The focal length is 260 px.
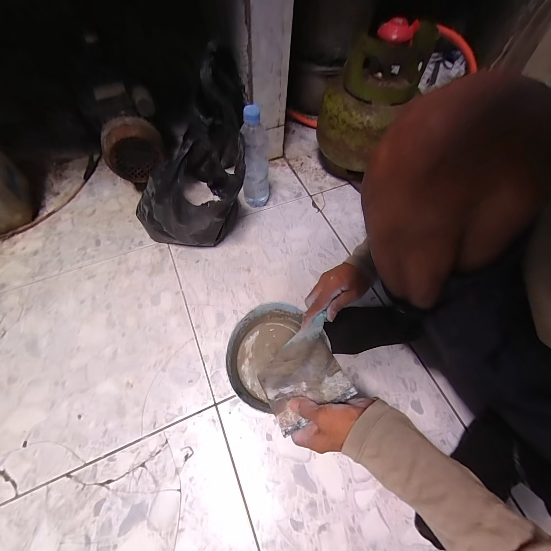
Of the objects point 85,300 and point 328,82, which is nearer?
point 85,300

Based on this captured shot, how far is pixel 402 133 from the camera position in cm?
17.3

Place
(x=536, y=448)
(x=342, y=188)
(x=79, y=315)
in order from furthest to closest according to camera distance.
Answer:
(x=342, y=188), (x=79, y=315), (x=536, y=448)

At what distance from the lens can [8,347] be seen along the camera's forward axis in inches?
20.19

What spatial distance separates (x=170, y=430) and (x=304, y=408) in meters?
0.274

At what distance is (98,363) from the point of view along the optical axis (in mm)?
506

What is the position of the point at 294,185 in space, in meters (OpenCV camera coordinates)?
(0.055, -0.258, 0.739)

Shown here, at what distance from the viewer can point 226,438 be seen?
0.452 m

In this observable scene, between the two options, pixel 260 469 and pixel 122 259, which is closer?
pixel 260 469

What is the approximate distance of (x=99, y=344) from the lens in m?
0.522

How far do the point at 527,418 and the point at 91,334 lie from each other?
2.414 feet

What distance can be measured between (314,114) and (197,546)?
1.085 meters

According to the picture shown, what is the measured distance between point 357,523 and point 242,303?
1.371 feet

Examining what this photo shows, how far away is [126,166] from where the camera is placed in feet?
2.013

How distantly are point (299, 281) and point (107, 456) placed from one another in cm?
47.5

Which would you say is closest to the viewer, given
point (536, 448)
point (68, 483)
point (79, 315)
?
point (536, 448)

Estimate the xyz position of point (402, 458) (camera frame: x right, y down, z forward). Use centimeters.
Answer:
(12.2, 17.6, 24.7)

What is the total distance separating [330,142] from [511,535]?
2.359 feet

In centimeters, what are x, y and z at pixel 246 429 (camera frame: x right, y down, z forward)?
(-5.2, 27.2, 45.6)

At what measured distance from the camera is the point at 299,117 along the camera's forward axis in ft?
2.757

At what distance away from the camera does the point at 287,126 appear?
2.760 ft

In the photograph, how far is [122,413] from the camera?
45.9 cm

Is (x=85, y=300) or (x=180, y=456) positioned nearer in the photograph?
(x=180, y=456)
